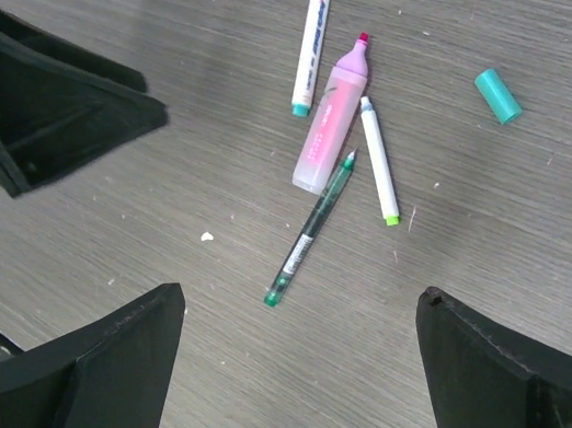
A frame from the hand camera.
> Tap the teal cap at pixel <490, 84> on its side farthest from the pink pen at pixel <344, 88>. Does it scoot right or left as the camera sees it?
left
> To slide the pink pen at pixel <344, 88> away from the teal cap at pixel <490, 84>, which way do I push it, left or right, from the camera's view?
left
